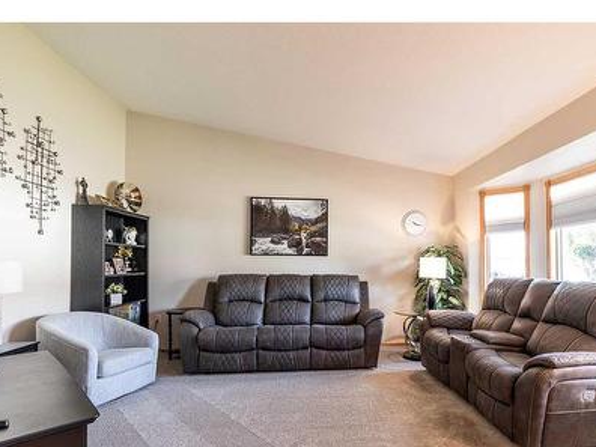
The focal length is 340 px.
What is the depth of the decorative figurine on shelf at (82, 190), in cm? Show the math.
Edges: (81, 177), (81, 204)
True size ≈ 28.2 cm
Size in the image = 204 - 177 = 27 px
Distance from the camera = focal length * true size / size in the image = 340 * 28.2 / 27 = 355.1 cm
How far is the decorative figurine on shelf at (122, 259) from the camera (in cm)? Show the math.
Edges: (122, 245), (122, 273)
True size ≈ 33.0 cm
Size in the image = 273 - 245 = 28 px
Distance from the camera = focal length * true size / size in the image = 340 * 33.0 / 28 = 400.7 cm
